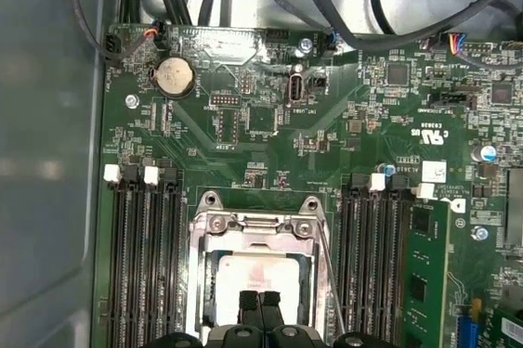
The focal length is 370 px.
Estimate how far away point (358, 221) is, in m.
0.200
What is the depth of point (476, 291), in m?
0.200
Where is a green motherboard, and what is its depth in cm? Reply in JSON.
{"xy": [407, 139], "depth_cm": 20.2}
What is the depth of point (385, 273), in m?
0.198
